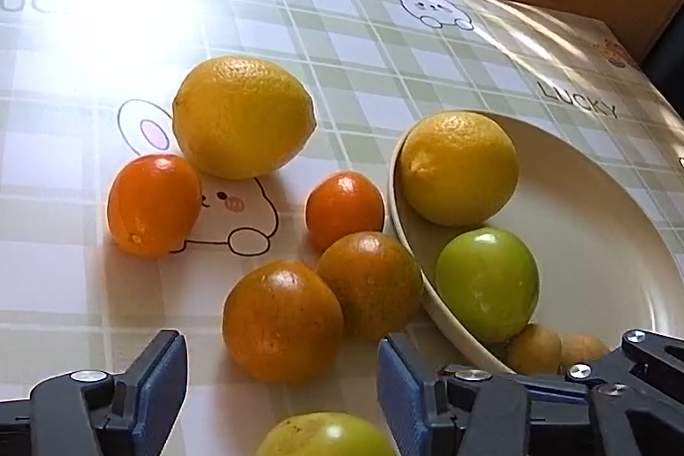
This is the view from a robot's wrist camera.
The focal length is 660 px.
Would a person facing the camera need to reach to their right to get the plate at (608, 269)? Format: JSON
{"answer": "no"}
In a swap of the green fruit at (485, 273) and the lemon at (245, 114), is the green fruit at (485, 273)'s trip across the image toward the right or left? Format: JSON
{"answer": "left"}
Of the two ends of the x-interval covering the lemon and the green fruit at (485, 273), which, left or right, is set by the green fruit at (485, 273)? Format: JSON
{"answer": "right"}
